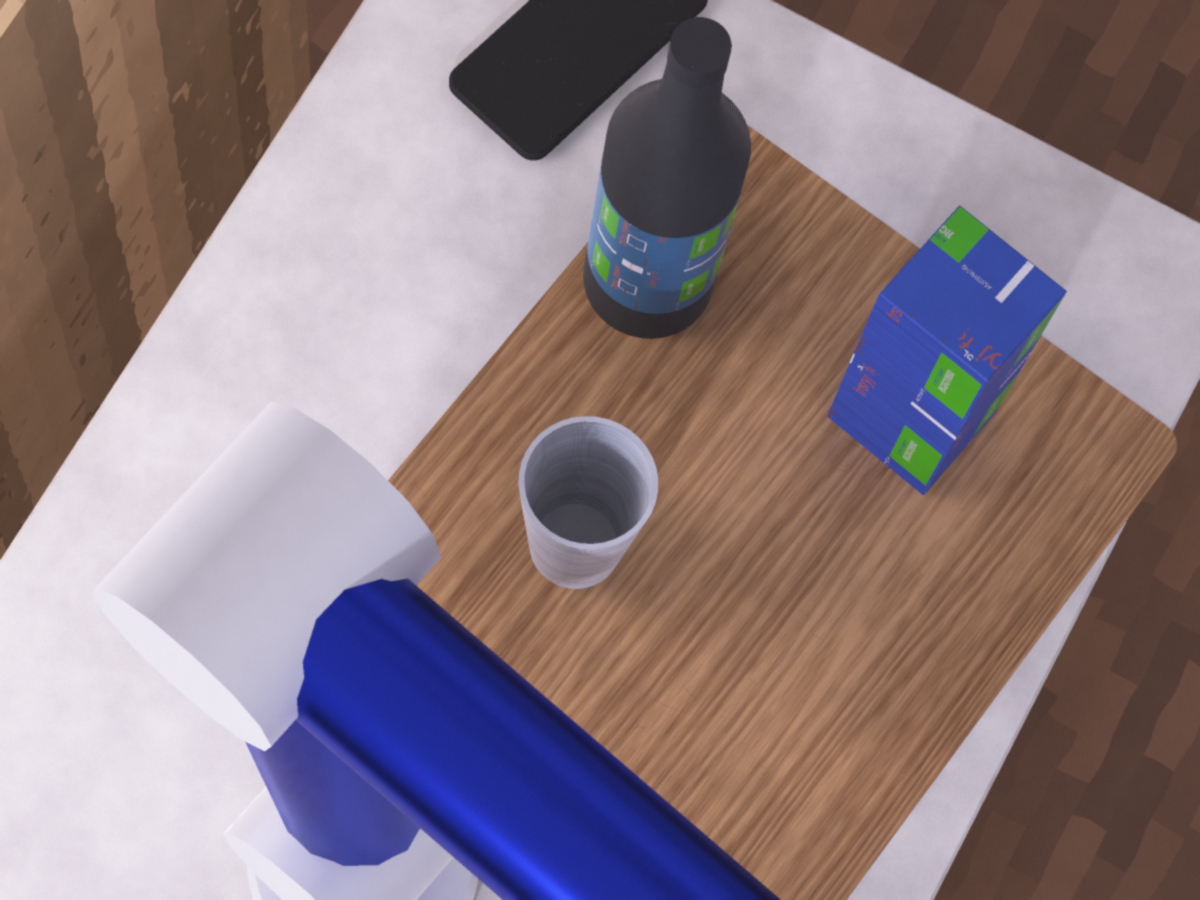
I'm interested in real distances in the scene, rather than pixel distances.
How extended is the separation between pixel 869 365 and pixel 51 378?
67.8cm

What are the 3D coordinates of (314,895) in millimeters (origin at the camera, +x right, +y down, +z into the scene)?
(-136, 212, 1425)

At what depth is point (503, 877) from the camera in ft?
3.768

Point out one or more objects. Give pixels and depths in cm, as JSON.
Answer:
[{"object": "box", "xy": [943, 349], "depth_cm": 152.9}]

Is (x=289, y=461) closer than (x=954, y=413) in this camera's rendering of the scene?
Yes

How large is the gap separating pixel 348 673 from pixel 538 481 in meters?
0.485

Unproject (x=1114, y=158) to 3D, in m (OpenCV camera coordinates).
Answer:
(0.430, -0.243, 2.501)

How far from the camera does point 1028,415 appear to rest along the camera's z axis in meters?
1.722

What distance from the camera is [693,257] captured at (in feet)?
5.285

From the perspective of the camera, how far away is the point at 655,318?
66.53 inches

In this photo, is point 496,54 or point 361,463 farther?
point 496,54

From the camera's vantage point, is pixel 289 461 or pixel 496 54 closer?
pixel 289 461

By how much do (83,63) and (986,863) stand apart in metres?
0.968

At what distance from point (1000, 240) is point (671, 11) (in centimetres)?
32.4

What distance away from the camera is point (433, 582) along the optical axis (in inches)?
65.56

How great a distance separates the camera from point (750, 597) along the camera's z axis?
167.5cm

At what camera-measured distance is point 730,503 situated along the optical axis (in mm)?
1692

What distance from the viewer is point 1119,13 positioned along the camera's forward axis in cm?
254.5
